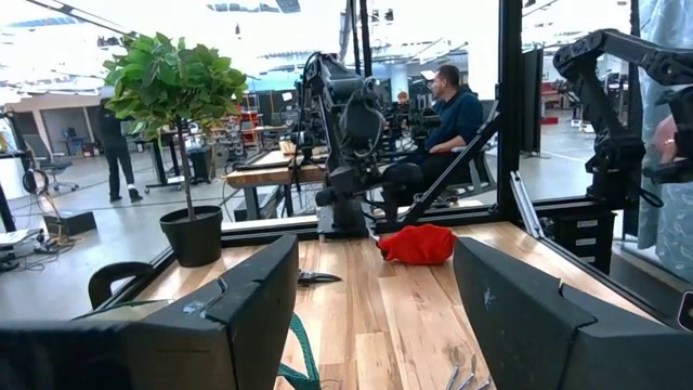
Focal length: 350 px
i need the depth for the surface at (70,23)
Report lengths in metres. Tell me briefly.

It's about 4.30 metres away.

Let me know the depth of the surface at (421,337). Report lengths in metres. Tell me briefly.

Around 0.43 metres.

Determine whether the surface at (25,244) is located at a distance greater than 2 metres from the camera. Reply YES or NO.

YES.

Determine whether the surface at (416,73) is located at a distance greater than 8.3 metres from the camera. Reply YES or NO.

NO.

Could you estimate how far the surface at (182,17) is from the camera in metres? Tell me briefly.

Approximately 4.42 metres.

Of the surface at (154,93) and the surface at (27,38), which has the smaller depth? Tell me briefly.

Pretty sure it's the surface at (154,93).

